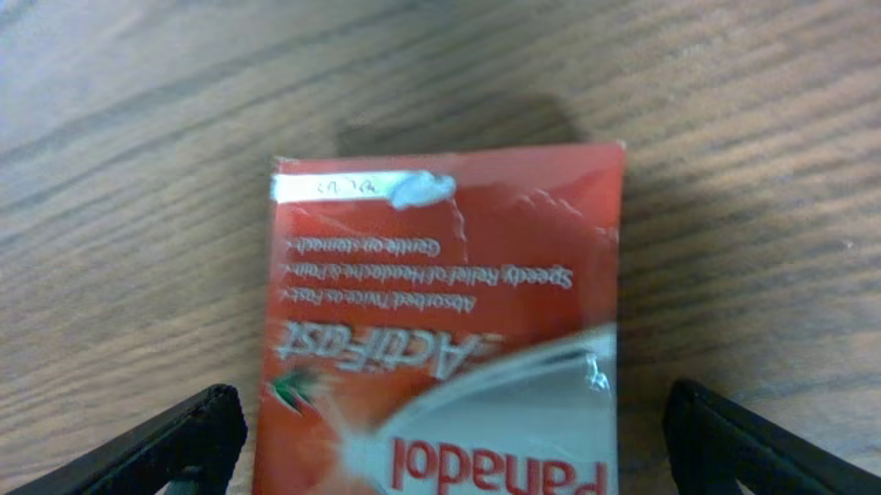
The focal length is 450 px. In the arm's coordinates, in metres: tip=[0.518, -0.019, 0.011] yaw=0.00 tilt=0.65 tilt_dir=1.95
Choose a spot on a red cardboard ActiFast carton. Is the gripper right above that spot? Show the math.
Red cardboard ActiFast carton: at (438, 387)
Spot straight below the gripper: (440, 406)
Offset right in the image ≈ 0.004 m
Offset up in the image ≈ 0.007 m
Image right, in the arm's axes = (cos(yaw), sin(yaw)) = (cos(0.00), sin(0.00)) = (1.000, 0.000)
Image up, in the arm's axes = (-sin(yaw), cos(yaw)) = (0.000, 1.000)
Move = offset right · image right + offset up · image up = 0.004 · (1.000, 0.000) + 0.007 · (0.000, 1.000) = (0.004, 0.007) m
New position = tip + move = (0.518, -0.019) + (0.004, 0.007) = (0.522, -0.012) m
Distance to move = √(0.004² + 0.007²) = 0.008 m
Lined up (within 0.02 m)? 0.008 < 0.02, so yes
